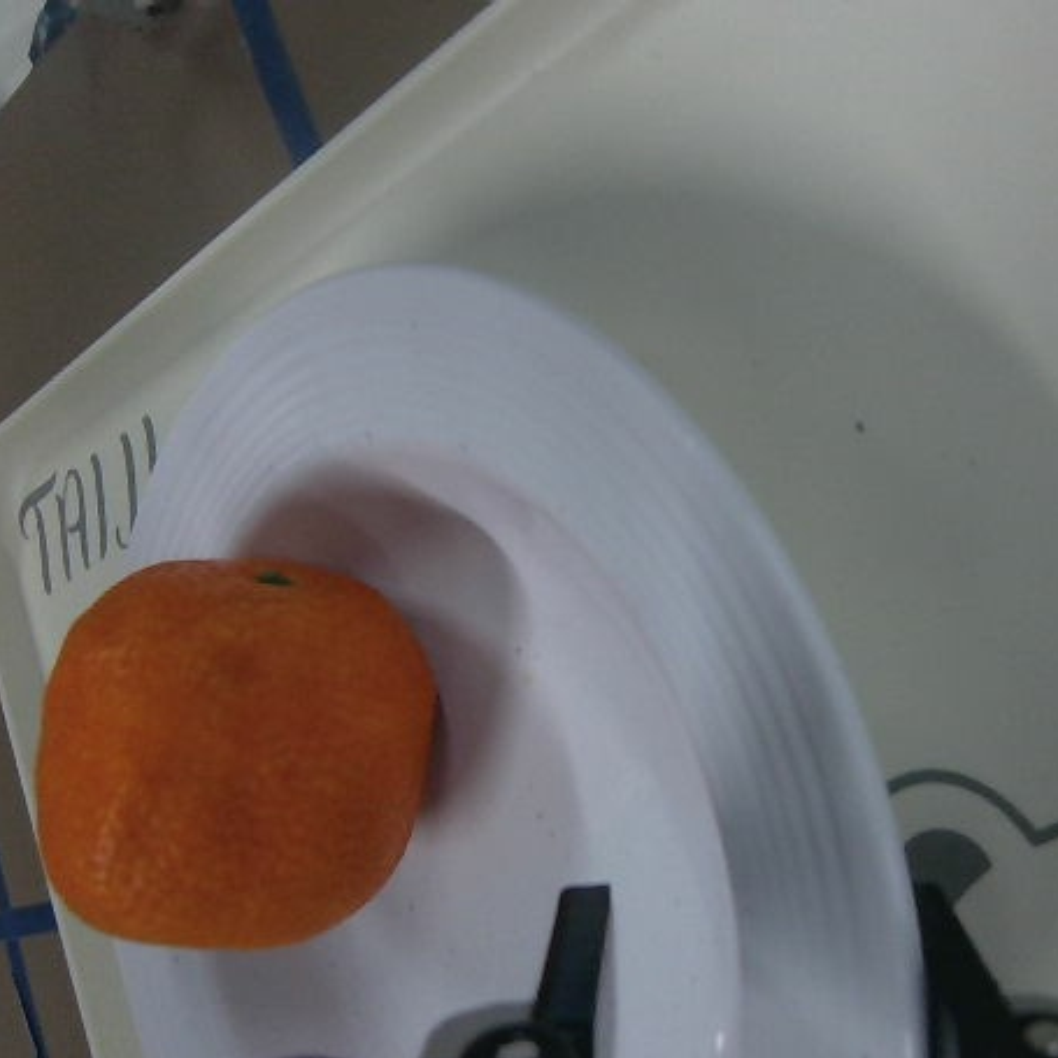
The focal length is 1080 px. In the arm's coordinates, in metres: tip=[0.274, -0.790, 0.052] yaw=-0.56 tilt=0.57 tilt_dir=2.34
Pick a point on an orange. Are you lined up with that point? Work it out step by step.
Orange: at (240, 708)
Where the gripper would land: (857, 877)
Gap right in the picture ~ -0.081 m
Gap up in the picture ~ 0.034 m
Picture right, in the arm's axes = (cos(yaw), sin(yaw)) = (cos(-0.56), sin(-0.56)) = (0.847, -0.531)
Picture up, in the arm's axes = (-sin(yaw), cos(yaw)) = (0.531, 0.847)
Move = gap right * picture right + gap up * picture up = -0.081 * (0.847, -0.531) + 0.034 * (0.531, 0.847) = (-0.051, 0.072) m
Goal = tip + move = (0.274, -0.790) + (-0.051, 0.072) = (0.223, -0.718) m
Length of the move = sqrt((-0.051)**2 + 0.072**2) = 0.088 m
Lined up (within 0.02 m)? 0.088 >= 0.02, so no
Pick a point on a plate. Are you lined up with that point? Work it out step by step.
Plate: at (417, 431)
Where the gripper would land: (857, 877)
Gap right in the picture ~ -0.046 m
Gap up in the picture ~ 0.079 m
Picture right, in the arm's axes = (cos(yaw), sin(yaw)) = (cos(-0.56), sin(-0.56)) = (0.847, -0.531)
Picture up, in the arm's axes = (-sin(yaw), cos(yaw)) = (0.531, 0.847)
Move = gap right * picture right + gap up * picture up = -0.046 * (0.847, -0.531) + 0.079 * (0.531, 0.847) = (0.003, 0.091) m
Goal = tip + move = (0.274, -0.790) + (0.003, 0.091) = (0.277, -0.699) m
Length of the move = sqrt(0.003**2 + 0.091**2) = 0.091 m
Lined up (within 0.02 m)? 0.091 >= 0.02, so no
